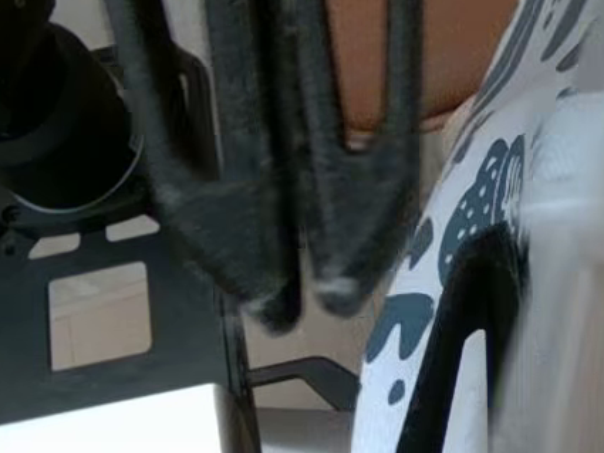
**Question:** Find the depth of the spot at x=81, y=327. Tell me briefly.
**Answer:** Around 56.6 centimeters.

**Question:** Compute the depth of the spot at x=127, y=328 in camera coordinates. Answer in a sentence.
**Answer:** Its depth is about 55.4 centimeters.

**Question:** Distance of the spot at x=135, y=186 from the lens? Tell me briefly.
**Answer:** 55.4 centimeters.

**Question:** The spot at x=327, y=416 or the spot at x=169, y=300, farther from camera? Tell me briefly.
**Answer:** The spot at x=327, y=416, I'd say.

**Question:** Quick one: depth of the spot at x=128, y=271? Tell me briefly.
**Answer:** Around 56.8 centimeters.

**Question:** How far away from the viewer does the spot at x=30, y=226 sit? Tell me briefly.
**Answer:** Somewhere near 58.0 centimeters.

